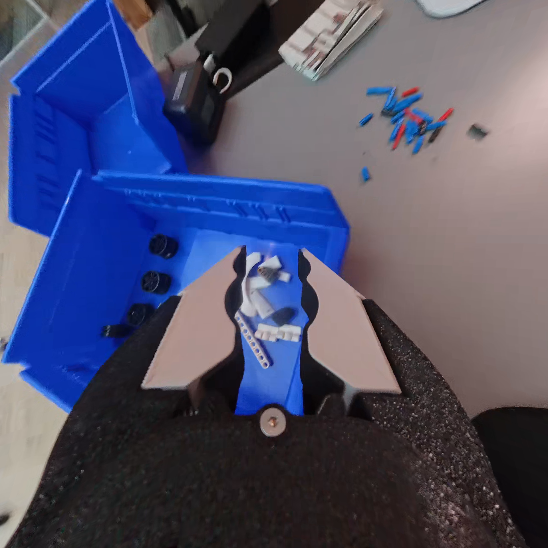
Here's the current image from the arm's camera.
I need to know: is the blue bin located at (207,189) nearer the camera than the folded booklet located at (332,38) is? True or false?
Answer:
true
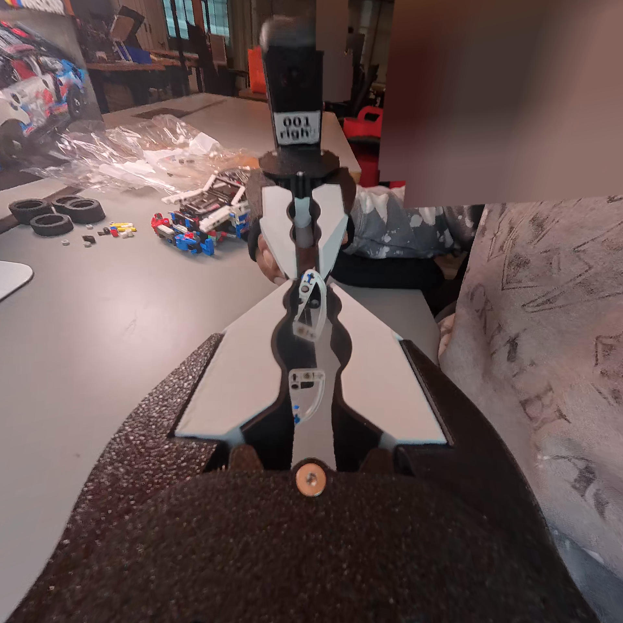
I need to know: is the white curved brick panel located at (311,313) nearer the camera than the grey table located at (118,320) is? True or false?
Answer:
true
